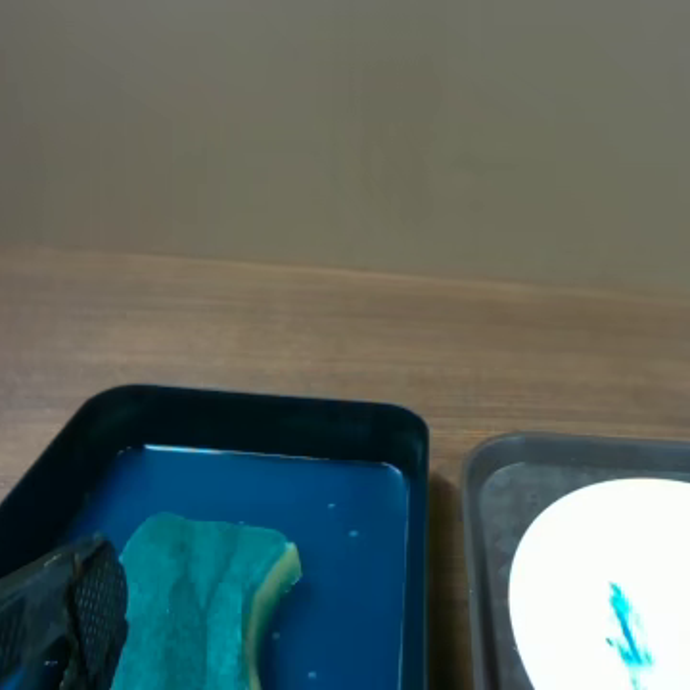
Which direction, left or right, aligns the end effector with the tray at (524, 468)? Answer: Right
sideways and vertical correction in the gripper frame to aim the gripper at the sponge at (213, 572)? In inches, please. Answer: Left by 3.5 in, down by 4.8 in
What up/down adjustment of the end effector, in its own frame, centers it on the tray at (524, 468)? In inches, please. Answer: Down by 6.2 in
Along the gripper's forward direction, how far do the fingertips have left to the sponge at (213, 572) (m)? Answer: 0.116 m
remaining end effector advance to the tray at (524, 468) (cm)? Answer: 23.3 cm
